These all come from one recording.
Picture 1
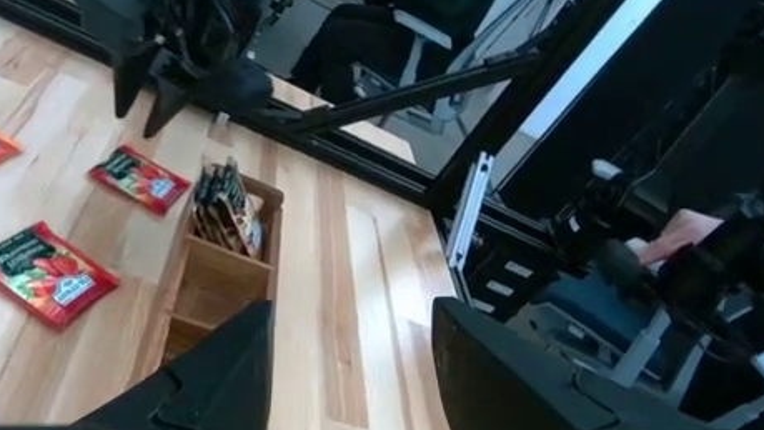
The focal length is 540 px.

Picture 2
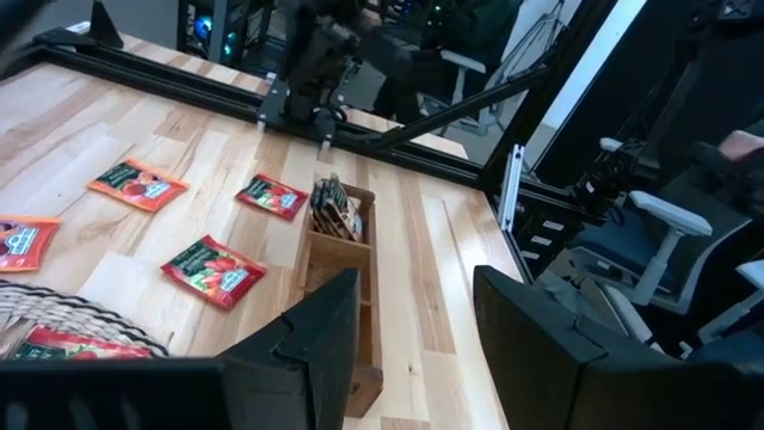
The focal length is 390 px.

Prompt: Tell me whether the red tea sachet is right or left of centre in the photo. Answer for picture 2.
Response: Left

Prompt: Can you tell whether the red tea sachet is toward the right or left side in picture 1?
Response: Left

